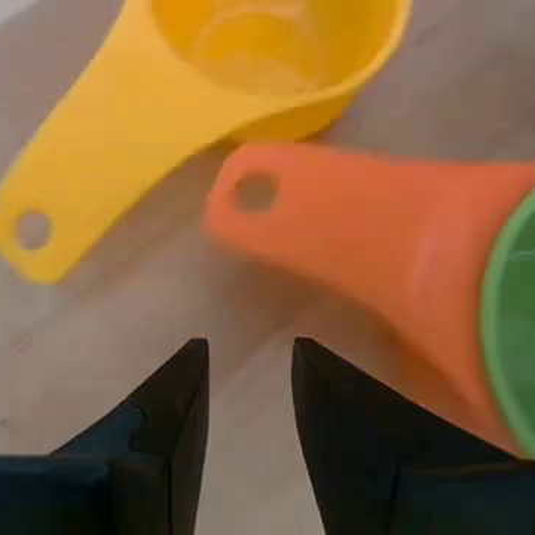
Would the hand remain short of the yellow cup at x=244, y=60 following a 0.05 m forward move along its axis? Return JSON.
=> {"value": true}
